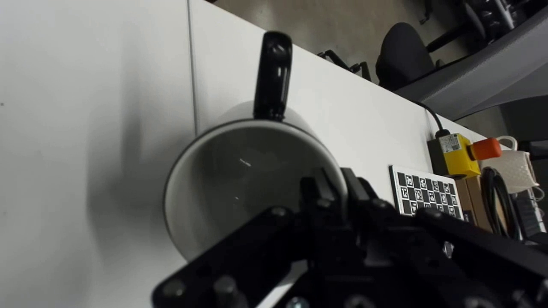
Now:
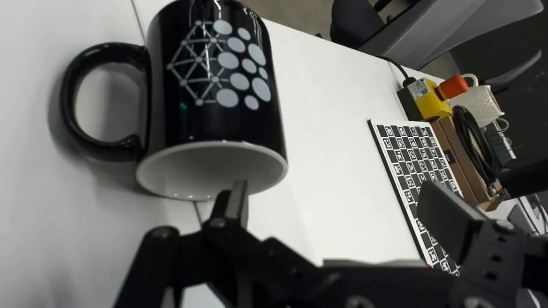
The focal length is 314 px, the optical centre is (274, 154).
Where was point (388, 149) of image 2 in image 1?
[404, 199]
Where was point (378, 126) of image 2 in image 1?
[399, 174]
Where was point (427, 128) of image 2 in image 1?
[450, 185]
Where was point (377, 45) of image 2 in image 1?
[419, 90]
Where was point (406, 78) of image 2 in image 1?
[440, 129]
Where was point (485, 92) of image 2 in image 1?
[522, 159]
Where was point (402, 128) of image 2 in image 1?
[424, 180]
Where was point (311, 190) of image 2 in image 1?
hidden
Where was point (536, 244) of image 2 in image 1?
on the gripper
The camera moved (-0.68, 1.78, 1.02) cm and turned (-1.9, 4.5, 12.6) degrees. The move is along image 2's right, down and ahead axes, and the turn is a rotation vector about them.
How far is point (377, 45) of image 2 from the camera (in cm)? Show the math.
In image 1: (419, 90)
Lens distortion: small
With the camera's turn undone = (419, 90) rotated by (1.9, -4.5, -12.6) degrees = (373, 54)
Disparity in y = 54 − 45 = 9 px, too small to triangulate
Depth ≈ 77.6 cm
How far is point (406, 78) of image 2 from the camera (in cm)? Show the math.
In image 1: (440, 129)
Lens distortion: small
With the camera's turn undone = (440, 129) rotated by (1.9, -4.5, -12.6) degrees = (400, 88)
Disparity in y = 88 − 78 = 10 px
Pixels from centre = 88 − 154 = -66 px
Depth = (focal length × move down − pixels from centre × move ahead) ÷ disparity = (314 × 1.78 − (-66) × 1.02) ÷ 10 = (558.92 − (-67.32)) ÷ 10 = 626.24 ÷ 10 = 62.6 cm
